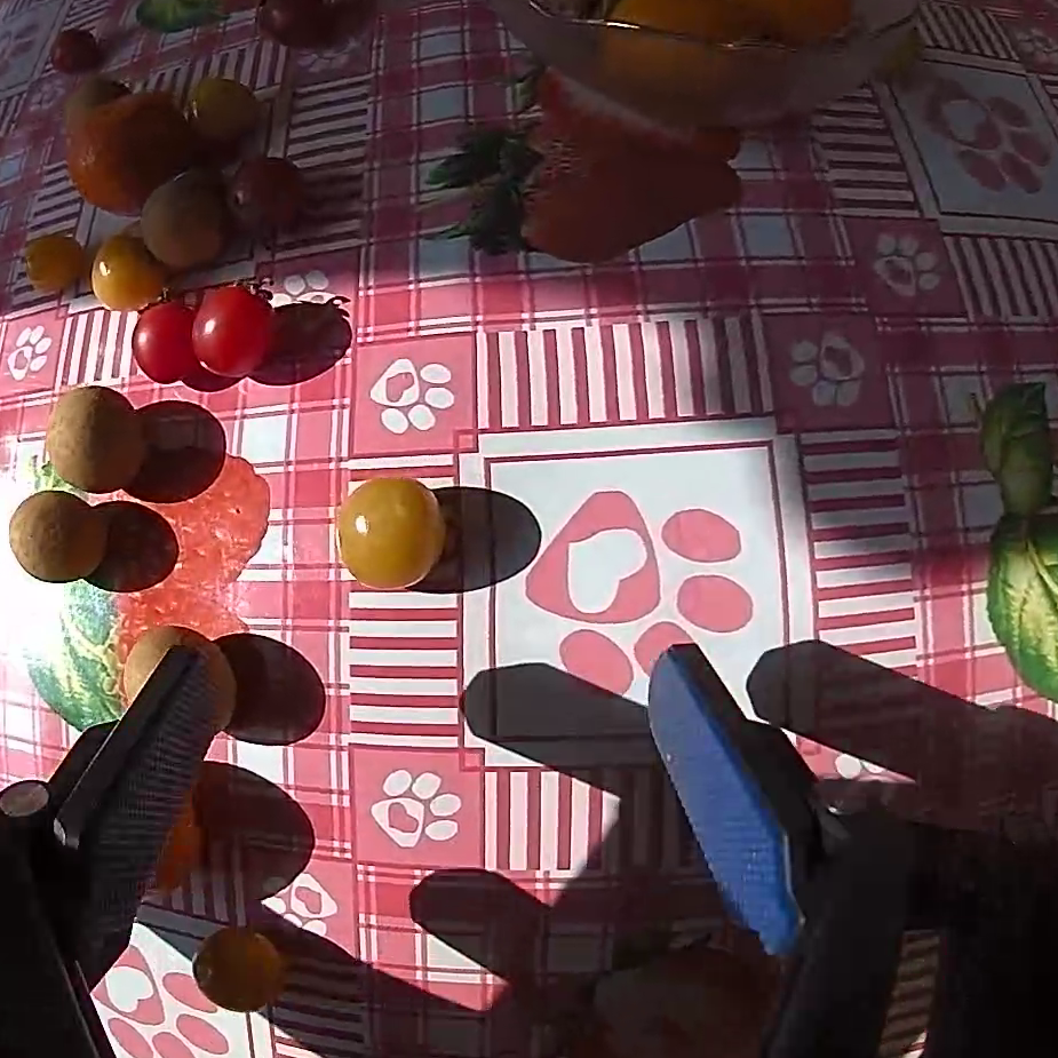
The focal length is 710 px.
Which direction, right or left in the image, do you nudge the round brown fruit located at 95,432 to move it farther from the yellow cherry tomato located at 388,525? Left
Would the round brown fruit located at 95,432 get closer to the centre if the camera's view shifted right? No
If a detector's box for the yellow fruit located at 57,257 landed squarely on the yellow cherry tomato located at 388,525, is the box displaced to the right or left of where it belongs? Right
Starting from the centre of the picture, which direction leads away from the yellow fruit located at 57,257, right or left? Right
